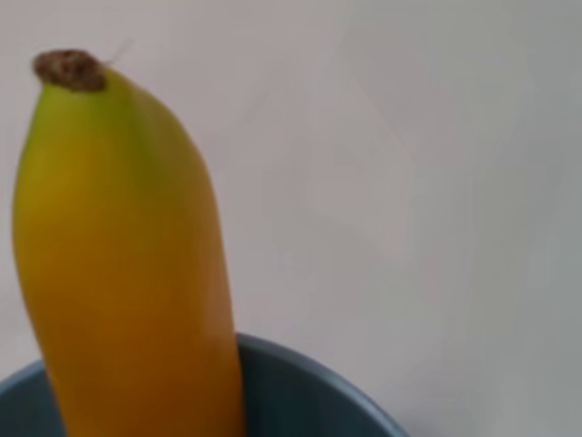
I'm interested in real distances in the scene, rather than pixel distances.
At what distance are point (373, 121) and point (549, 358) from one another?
0.121 meters

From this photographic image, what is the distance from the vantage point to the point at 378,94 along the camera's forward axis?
0.341m

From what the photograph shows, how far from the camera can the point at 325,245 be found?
1.027 ft

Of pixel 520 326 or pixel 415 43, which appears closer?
pixel 520 326

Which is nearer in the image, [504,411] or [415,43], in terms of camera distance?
[504,411]

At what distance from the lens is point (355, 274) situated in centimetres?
30.4

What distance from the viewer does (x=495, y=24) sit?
1.130 feet

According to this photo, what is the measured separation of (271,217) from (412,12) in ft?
0.378

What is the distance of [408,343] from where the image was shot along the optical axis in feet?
0.936

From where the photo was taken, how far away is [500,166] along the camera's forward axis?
30.8 centimetres

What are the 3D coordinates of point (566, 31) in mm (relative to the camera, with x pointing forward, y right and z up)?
(333, 112, 77)

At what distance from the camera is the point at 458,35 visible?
1.136 ft

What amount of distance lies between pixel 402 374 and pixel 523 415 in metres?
0.042

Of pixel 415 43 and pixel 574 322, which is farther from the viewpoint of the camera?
pixel 415 43

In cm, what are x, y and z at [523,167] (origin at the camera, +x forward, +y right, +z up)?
(30.5, 8.7, 1.9)

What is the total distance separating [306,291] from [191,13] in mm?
165

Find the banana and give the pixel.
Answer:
[133,322]

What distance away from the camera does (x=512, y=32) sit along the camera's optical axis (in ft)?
1.115
